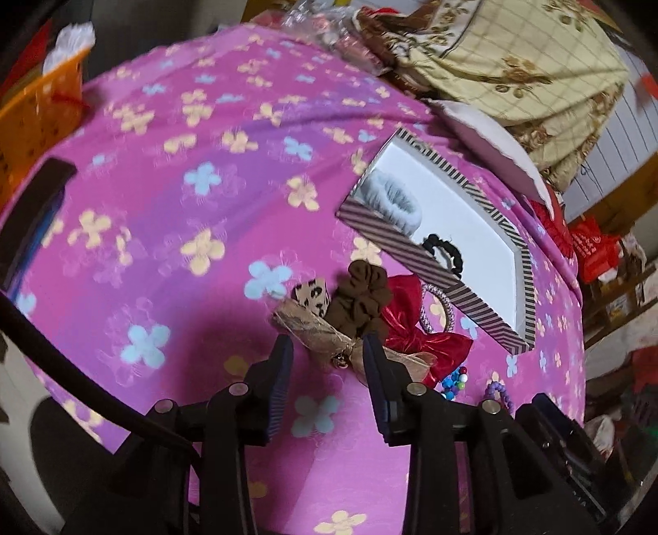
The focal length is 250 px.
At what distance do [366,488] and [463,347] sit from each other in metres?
0.152

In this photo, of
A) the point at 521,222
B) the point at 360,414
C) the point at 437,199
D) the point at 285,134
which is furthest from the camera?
the point at 521,222

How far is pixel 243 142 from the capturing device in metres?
0.261

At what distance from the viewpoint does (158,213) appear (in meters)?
0.190

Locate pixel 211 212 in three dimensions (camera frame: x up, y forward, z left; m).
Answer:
(0.051, 0.211, 0.108)

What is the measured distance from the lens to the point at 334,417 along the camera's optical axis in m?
0.175

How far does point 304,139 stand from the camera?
0.306 metres

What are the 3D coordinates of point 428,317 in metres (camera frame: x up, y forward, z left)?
(-0.054, 0.255, -0.108)

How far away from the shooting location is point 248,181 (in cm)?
24.2

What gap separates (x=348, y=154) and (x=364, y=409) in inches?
11.28

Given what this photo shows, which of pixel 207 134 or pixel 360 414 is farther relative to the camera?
pixel 207 134

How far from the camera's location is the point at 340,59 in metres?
0.564

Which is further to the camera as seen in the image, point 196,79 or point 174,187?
point 196,79

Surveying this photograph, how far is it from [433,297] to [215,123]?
334 millimetres

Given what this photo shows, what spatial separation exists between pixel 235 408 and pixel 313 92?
0.488 m

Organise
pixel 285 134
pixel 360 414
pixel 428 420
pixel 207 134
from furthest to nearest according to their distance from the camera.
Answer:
pixel 285 134 > pixel 207 134 > pixel 360 414 > pixel 428 420

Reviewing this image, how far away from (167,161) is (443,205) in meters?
0.380

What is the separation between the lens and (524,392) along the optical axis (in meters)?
0.271

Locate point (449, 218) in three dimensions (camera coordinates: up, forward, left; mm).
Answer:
(75, 350, -182)

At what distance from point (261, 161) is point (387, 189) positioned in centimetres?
14.2

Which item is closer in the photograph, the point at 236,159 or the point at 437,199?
the point at 236,159

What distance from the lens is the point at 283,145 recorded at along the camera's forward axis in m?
0.286

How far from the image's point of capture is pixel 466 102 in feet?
2.066
